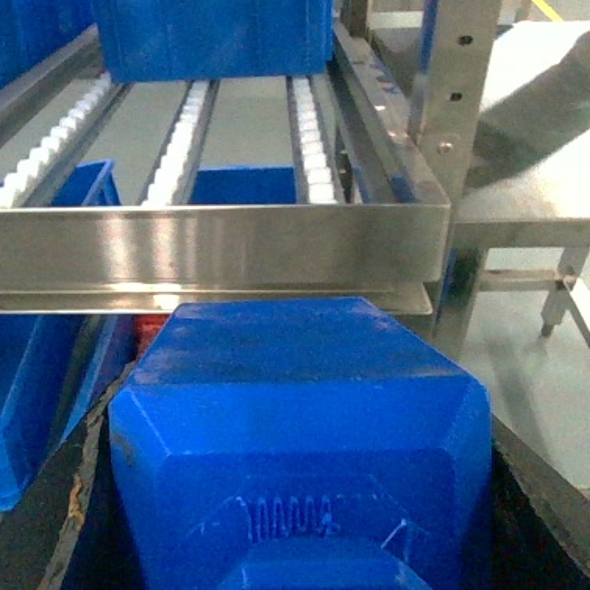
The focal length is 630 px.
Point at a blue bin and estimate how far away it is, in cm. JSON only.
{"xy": [302, 450], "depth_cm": 6.7}
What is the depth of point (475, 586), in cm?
7.5
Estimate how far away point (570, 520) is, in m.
0.066
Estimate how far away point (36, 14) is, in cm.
100.2
